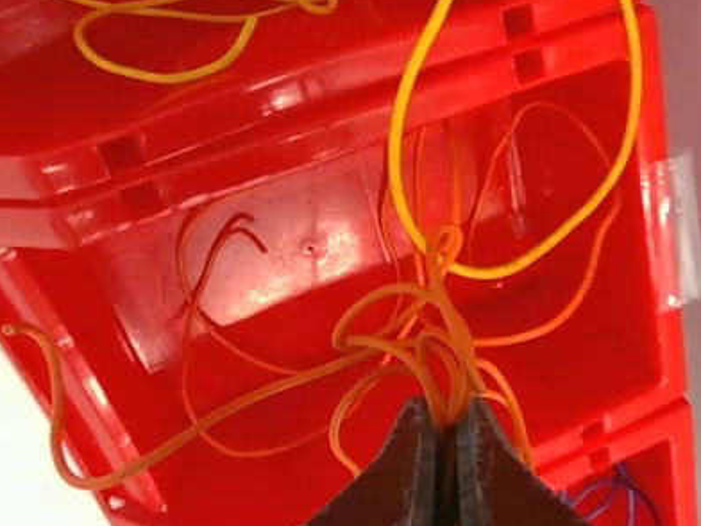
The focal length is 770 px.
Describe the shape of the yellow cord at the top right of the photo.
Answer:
It hangs in a U-shaped loop.
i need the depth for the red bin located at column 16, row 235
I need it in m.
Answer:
0.175 m.
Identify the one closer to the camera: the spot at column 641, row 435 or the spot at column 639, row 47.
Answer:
The spot at column 639, row 47.
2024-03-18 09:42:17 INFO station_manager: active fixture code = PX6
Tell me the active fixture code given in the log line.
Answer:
PX6
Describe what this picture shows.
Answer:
A dark gripper holds a tangle of orange cords over a red plastic bin, with parts of other red bins holding yellow and purple cords around it.
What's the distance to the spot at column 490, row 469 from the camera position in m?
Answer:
0.096 m.
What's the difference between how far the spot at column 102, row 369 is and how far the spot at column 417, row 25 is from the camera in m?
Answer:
0.056 m.
